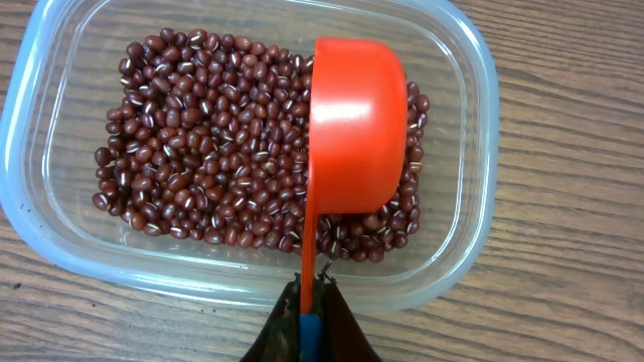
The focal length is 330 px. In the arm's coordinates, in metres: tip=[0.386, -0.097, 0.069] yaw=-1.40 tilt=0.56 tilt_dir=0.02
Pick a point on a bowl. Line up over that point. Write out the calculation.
Bowl: pixel (63, 94)
Where the gripper would land: (306, 265)
Gap right in the picture: about -0.131 m
Gap up in the picture: about 0.090 m
Picture right, in the arm's axes = (cos(yaw), sin(yaw)) = (cos(-1.40), sin(-1.40)) = (0.170, -0.985)
Picture up, in the arm's axes = (-sin(yaw), cos(yaw)) = (0.985, 0.170)
Move = gap right * picture right + gap up * picture up = -0.131 * (0.170, -0.985) + 0.090 * (0.985, 0.170) = (0.066, 0.144) m
Goal = tip + move = (0.386, -0.097) + (0.066, 0.144) = (0.452, 0.047) m
Distance to move = sqrt(0.066^2 + 0.144^2) = 0.158 m
Lined up already (within 0.02 m)? 0.158 >= 0.02, so no
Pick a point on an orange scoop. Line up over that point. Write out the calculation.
Orange scoop: pixel (358, 89)
Where the gripper would land: (306, 265)
Gap right in the picture: about 0.011 m
Gap up in the picture: about 0.061 m
Picture right, in the arm's axes = (cos(yaw), sin(yaw)) = (cos(-1.40), sin(-1.40)) = (0.170, -0.985)
Picture up, in the arm's axes = (-sin(yaw), cos(yaw)) = (0.985, 0.170)
Move = gap right * picture right + gap up * picture up = 0.011 * (0.170, -0.985) + 0.061 * (0.985, 0.170) = (0.062, 0.000) m
Goal = tip + move = (0.386, -0.097) + (0.062, 0.000) = (0.448, -0.097) m
Distance to move = sqrt(0.062^2 + 0.000^2) = 0.062 m
Lined up already (within 0.02 m)? 0.062 >= 0.02, so no
